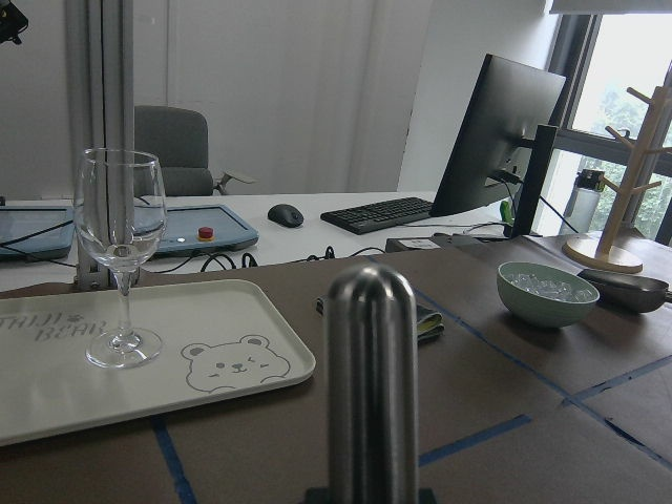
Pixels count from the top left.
foreground pick, the point at (377,444) vs the point at (167,417) = point at (377,444)
the point at (203,129)–the point at (167,417) distance (inches) = 81.7
the point at (667,407) distance to camera (inches) = 20.9
depth of the point at (101,323) (inches) = 20.8
distance between the point at (211,406) and the point at (189,164) (inches) = 80.3
est. distance the point at (101,323) to the point at (667,407) (inches) = 24.6
